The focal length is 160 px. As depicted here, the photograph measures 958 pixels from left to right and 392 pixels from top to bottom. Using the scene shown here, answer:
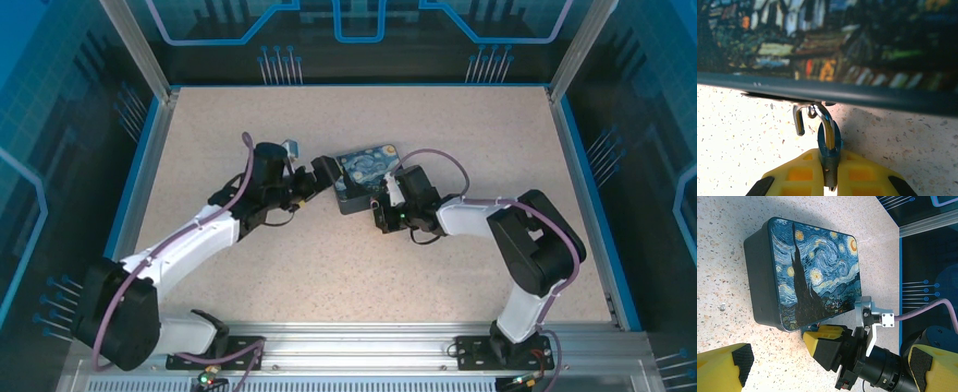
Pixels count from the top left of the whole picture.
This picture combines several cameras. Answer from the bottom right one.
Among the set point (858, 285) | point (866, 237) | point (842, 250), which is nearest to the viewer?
point (842, 250)

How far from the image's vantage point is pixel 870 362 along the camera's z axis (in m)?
0.23

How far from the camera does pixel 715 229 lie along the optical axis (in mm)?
192

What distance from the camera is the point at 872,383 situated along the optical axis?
0.786 feet

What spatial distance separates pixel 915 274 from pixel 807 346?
644 millimetres

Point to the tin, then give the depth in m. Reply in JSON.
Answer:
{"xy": [815, 273], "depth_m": 0.210}

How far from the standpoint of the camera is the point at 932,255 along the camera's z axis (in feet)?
2.22

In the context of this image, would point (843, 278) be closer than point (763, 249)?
No

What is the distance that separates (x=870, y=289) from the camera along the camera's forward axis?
18.97 inches

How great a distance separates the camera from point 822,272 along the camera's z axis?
220 millimetres

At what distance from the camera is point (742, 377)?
3.36 inches

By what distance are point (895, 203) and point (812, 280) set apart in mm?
589

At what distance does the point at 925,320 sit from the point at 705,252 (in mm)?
743

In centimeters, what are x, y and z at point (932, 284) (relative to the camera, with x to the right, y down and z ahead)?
(44.0, -3.9, 66.0)

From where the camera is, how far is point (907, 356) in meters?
0.21

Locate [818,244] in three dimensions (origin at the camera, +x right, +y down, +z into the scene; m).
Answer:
(-0.012, -0.067, 0.216)

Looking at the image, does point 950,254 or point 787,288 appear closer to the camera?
point 787,288

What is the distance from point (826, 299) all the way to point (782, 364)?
0.13 meters
